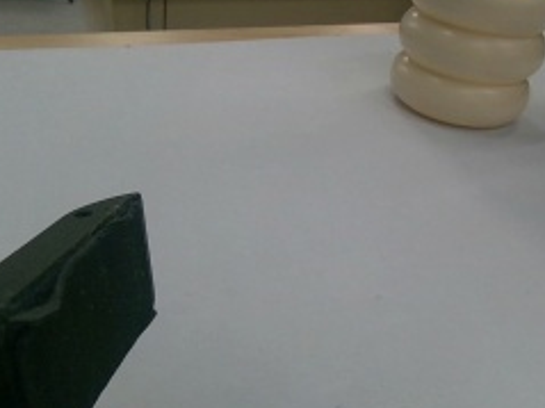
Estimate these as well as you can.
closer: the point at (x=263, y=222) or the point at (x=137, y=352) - The point at (x=137, y=352)
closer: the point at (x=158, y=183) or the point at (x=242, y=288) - The point at (x=242, y=288)
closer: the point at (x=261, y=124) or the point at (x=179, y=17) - The point at (x=261, y=124)
